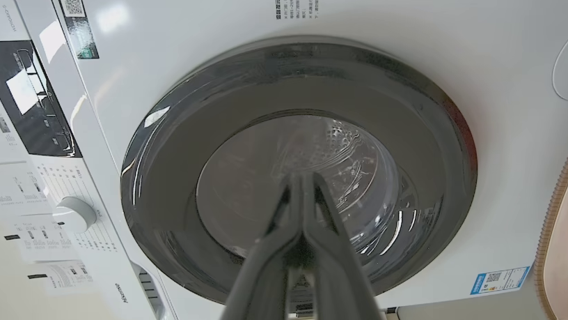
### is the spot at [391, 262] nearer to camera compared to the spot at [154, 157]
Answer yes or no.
No.

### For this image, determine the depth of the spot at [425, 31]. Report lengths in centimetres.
34.7 centimetres.

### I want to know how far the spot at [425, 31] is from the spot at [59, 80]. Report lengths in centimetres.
41.0 centimetres.

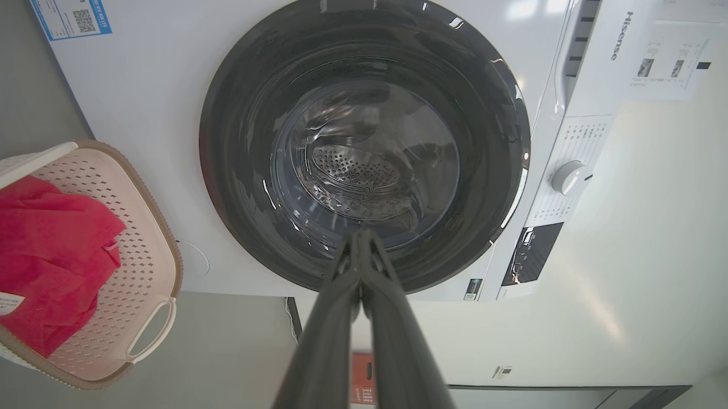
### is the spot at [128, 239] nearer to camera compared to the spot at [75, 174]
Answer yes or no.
No.

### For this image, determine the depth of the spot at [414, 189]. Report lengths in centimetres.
47.6 centimetres.

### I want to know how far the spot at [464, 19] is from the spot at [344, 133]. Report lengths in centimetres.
22.3 centimetres.

